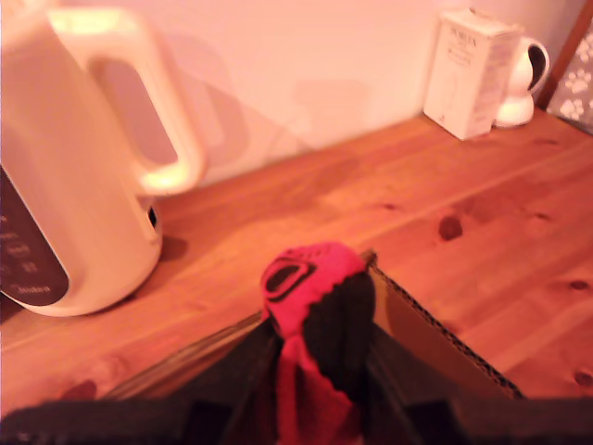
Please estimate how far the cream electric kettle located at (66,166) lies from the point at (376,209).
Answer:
The cream electric kettle located at (66,166) and the point at (376,209) are 13.2 inches apart.
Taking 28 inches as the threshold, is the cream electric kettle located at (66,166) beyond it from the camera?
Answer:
no
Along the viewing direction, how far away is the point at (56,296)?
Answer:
The camera depth at the point at (56,296) is 13.8 inches.
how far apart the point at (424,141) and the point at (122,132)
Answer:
A string stretched from the point at (424,141) to the point at (122,132) would measure 16.9 inches.
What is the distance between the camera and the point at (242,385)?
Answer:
The point at (242,385) is at a depth of 3.2 inches.
